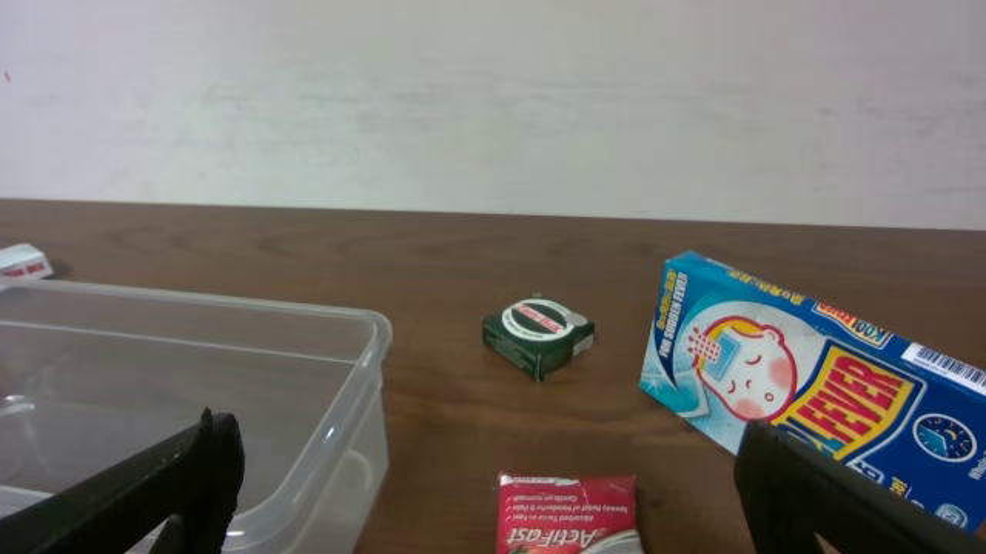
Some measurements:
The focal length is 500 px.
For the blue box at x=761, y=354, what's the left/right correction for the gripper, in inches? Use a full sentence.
The sideways correction needed to align the end effector with the blue box at x=761, y=354 is 5.8 inches right.
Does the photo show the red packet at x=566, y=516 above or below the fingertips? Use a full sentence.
In the photo, the red packet at x=566, y=516 is below the fingertips.
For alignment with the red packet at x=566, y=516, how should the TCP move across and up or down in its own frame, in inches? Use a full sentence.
To center the red packet at x=566, y=516 on the tool axis, the gripper moves 1.4 inches right and 5.0 inches down.
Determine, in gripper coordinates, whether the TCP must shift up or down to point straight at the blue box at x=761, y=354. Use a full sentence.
For pointing at the blue box at x=761, y=354, the required vertical shift in the gripper's own frame is down.
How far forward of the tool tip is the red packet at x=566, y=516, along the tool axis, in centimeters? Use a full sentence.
Ignoring sideways offset, the red packet at x=566, y=516 is ahead of the fingertips along the approach axis by 9.2 centimeters.
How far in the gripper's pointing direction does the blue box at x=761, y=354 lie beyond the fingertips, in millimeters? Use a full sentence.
The remaining forward travel before the fingers are even with the blue box at x=761, y=354 is 158 millimeters.
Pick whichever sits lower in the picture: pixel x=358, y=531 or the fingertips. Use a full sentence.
Pixel x=358, y=531 is lower in the picture.
